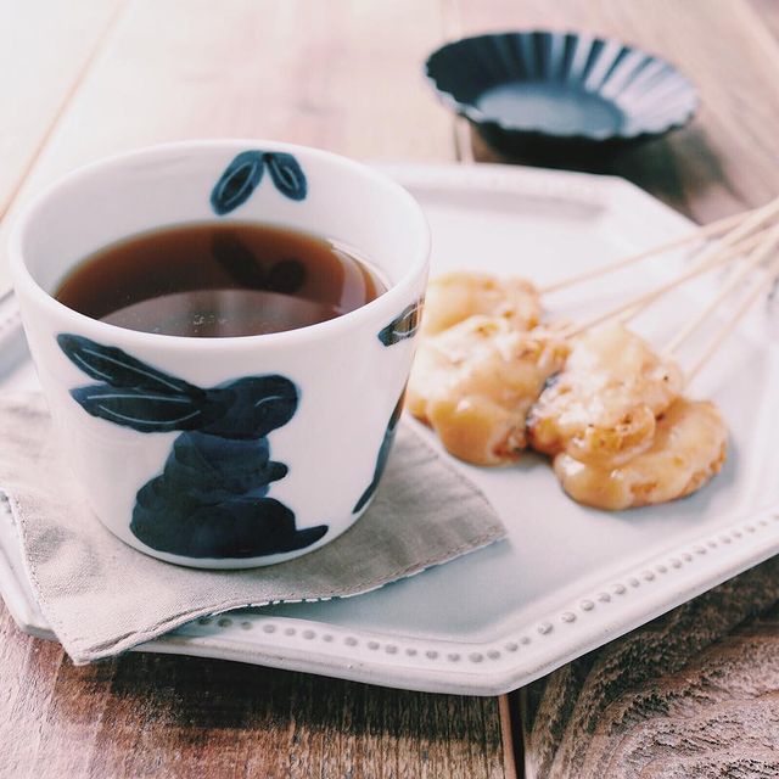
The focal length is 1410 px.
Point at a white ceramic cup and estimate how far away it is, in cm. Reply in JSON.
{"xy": [225, 396], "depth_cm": 25.5}
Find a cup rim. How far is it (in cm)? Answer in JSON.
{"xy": [217, 342], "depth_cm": 24.9}
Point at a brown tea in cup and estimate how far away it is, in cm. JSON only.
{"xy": [220, 280], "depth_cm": 31.0}
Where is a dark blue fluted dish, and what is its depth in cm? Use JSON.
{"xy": [559, 90], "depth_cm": 51.8}
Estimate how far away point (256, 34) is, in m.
0.585
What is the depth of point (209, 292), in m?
0.306
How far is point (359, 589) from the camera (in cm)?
28.1
